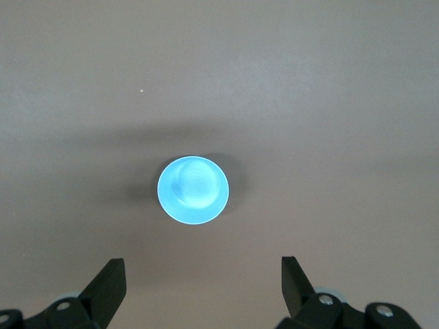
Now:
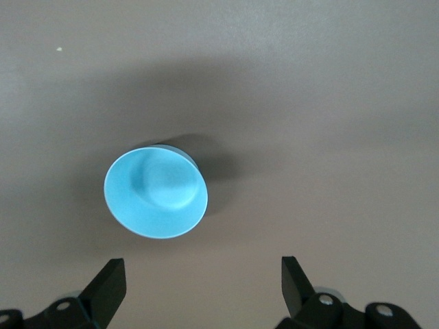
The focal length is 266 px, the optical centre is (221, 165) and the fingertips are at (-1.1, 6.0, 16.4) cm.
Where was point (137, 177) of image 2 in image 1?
[177, 182]
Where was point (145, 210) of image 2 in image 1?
[180, 206]
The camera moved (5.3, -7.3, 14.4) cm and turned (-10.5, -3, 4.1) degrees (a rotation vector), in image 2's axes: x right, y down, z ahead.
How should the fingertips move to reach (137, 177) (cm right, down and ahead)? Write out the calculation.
Match in image 1: (177, 182)
Lens distortion: small
Without the rotation = (177, 182) rotated by (10.5, 3, -4.1) degrees = (191, 136)
Shift in x = 191 - 137 = 54 px
Pixels from centre = 191 - 221 = -30 px
Depth = (focal length * move right - pixels from centre * move ahead) / shift = (266 * 5.3 - (-30) * 14.4) / 54 = (1409.8 - (-432)) / 54 = 1841.8 / 54 = 34.1 cm
Right of the camera = (x - centre x) * depth / focal length = (137 - 221) * 34.1 / 266 = -10.8 cm
Down from the camera = (y - centre y) * depth / focal length = (177 - 165) * 34.1 / 266 = 1.5 cm
Offset = (right, down, depth) - fingertips = (-10.8, 1.5, 34.1) - (-1.1, 6.0, 16.4) = (-9.7, -4.5, 17.7) cm
Between the fingers? no
